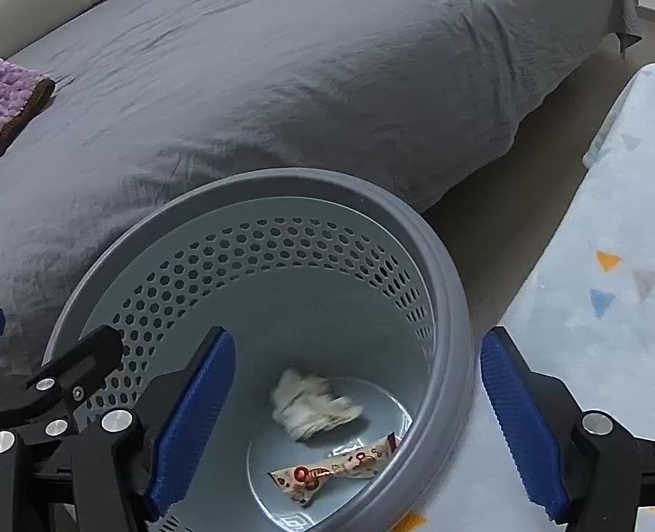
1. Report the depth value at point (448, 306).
Its depth is about 192 mm.
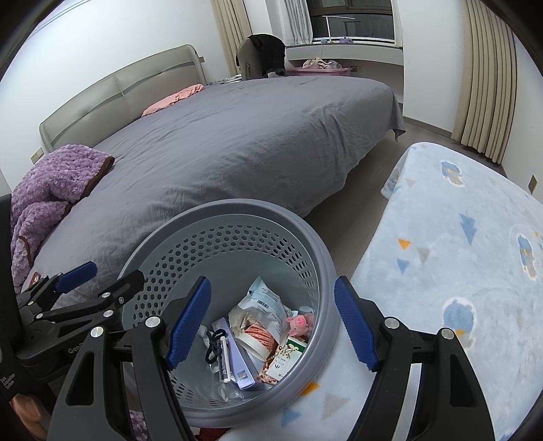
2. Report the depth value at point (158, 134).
Its depth is about 633 mm.
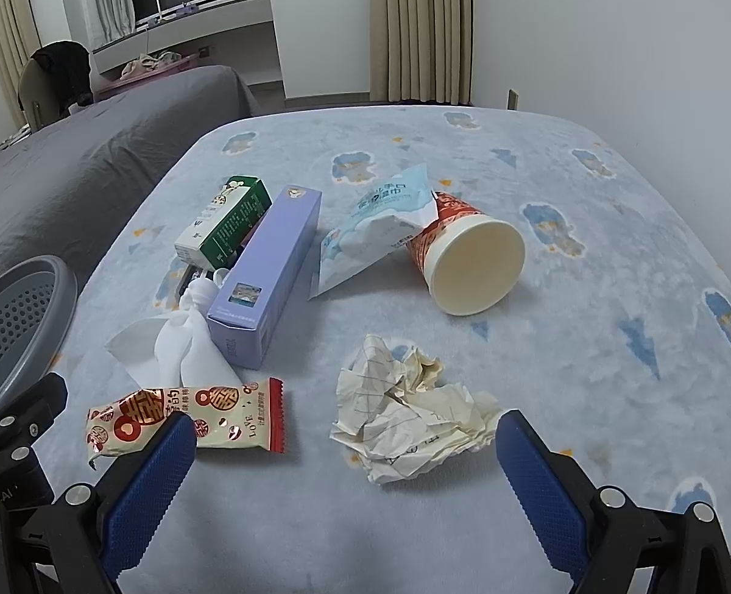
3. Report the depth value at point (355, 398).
Its depth is about 167 mm.
